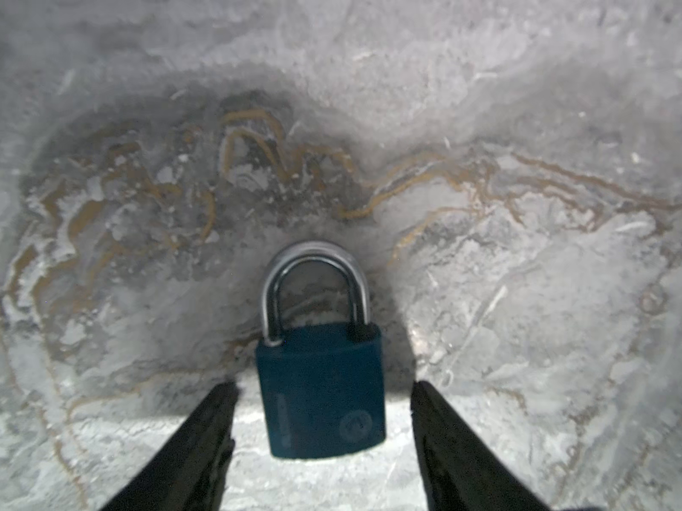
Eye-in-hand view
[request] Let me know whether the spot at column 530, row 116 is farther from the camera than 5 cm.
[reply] Yes.
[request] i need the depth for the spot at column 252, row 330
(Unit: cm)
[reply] The depth is 9.2 cm.
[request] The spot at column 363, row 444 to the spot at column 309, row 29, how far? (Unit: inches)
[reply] ~4.4 in
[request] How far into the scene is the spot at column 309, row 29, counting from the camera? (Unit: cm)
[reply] 7.1 cm from the camera.
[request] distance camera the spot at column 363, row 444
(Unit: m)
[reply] I'd estimate 0.091 m.
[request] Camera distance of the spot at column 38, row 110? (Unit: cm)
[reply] Roughly 6.9 cm.
